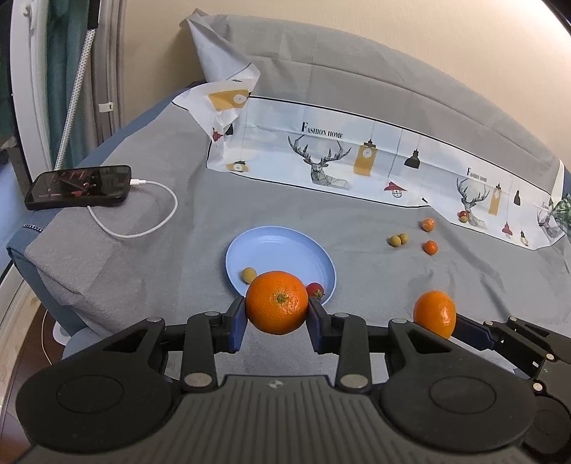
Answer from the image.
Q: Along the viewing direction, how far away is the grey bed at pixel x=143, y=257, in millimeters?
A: 322
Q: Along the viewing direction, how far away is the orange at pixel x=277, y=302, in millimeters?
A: 127
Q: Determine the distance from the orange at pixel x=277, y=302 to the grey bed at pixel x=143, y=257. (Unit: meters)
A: 0.265
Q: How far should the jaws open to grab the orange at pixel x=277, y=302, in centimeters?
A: 3.2
